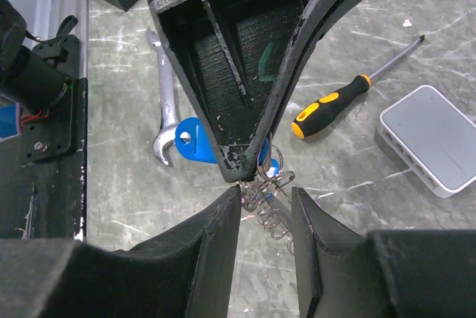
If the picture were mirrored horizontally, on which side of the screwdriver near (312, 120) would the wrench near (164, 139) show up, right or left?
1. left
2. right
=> 2
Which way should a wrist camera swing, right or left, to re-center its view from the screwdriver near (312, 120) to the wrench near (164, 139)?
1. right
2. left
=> 2
